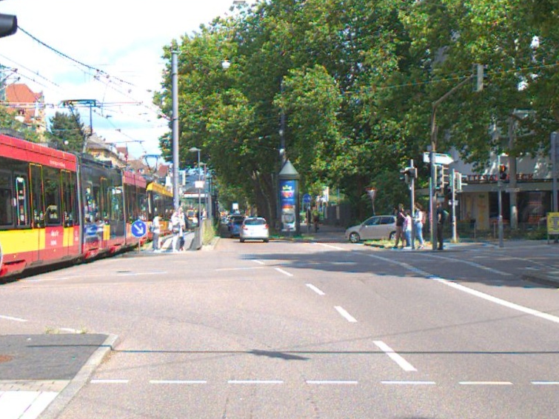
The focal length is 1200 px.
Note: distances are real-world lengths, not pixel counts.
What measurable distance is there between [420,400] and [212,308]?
421 inches

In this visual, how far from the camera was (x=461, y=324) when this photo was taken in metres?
16.9

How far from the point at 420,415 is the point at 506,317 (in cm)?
934

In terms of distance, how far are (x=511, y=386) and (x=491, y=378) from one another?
46cm

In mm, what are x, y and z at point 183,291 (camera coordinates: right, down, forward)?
(-1958, 1576, 24206)

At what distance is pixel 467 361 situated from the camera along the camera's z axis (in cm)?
1222

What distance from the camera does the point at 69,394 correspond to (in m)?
10.00

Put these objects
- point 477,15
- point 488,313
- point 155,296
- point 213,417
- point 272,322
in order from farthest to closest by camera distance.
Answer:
point 477,15
point 155,296
point 488,313
point 272,322
point 213,417

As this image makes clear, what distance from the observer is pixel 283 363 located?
1203 centimetres

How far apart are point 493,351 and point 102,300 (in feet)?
32.1

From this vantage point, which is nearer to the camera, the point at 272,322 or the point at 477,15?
the point at 272,322

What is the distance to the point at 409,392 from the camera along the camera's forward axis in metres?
10.1

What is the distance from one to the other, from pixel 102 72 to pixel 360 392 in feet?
132

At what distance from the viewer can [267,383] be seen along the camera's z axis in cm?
1055

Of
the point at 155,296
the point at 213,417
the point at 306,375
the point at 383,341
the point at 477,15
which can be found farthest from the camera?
the point at 477,15

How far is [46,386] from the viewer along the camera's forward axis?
10.3 meters

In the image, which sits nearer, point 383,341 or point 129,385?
point 129,385

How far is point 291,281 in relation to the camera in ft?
89.4

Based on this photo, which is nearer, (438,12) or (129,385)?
(129,385)

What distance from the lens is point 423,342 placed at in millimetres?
14437

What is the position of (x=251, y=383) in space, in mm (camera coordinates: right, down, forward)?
(-251, 1467, 10542)

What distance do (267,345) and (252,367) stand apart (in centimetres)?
200

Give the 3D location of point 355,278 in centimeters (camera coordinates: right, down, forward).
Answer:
(176, 154, 2793)
